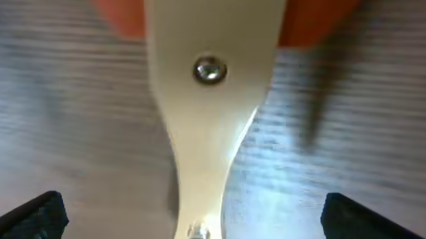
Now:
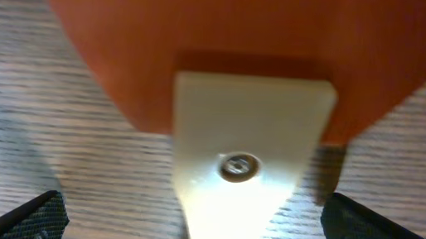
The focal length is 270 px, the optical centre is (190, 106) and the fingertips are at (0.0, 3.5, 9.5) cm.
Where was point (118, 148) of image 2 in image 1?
[113, 72]
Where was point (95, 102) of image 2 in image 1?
[90, 25]
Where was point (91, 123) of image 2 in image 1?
[88, 46]
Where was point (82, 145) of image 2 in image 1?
[80, 69]
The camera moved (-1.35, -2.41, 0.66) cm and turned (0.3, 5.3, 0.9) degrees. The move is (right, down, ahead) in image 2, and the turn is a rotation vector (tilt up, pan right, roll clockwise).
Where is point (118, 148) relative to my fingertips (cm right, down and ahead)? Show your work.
Match in image 1: (113, 72)
Lens distortion: small
Without the rotation = (113, 72) rotated by (-0.3, -5.3, -0.9) degrees = (85, 74)
Parallax in y = 74 - 148 = -74 px
Pixels from centre = 74 - 106 = -32 px
Depth = (focal length * move down - pixels from centre * move ahead) / parallax = (270 * (-2.41) - (-32) * 0.66) / (-74) = (-650.7 - (-21.12)) / (-74) = -629.58 / (-74) = 8.5 cm
Right of the camera = (x - centre x) * depth / focal length = (118 - 190) * 8.5 / 270 = -2.3 cm
Down from the camera = (y - centre y) * depth / focal length = (148 - 106) * 8.5 / 270 = 1.3 cm
Offset = (right, down, depth) - fingertips = (-2.3, 1.3, 8.5) - (0.0, 3.5, 9.5) = (-2.3, -2.2, -1.0) cm
Is that point where the fingertips would close? no
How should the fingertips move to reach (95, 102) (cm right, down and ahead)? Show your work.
Match in image 1: (90, 25)
Lens distortion: small
Without the rotation = (90, 25) rotated by (-0.3, -5.3, -0.9) degrees = (59, 25)
Parallax in y = 25 - 102 = -77 px
Pixels from centre = 25 - 106 = -81 px
Depth = (focal length * move down - pixels from centre * move ahead) / parallax = (270 * (-2.41) - (-81) * 0.66) / (-77) = (-650.7 - (-53.46)) / (-77) = -597.24 / (-77) = 7.8 cm
Right of the camera = (x - centre x) * depth / focal length = (95 - 190) * 7.8 / 270 = -2.7 cm
Down from the camera = (y - centre y) * depth / focal length = (102 - 106) * 7.8 / 270 = -0.1 cm
Offset = (right, down, depth) - fingertips = (-2.7, -0.1, 7.8) - (0.0, 3.5, 9.5) = (-2.7, -3.6, -1.7) cm
Is that point where the fingertips would close? no
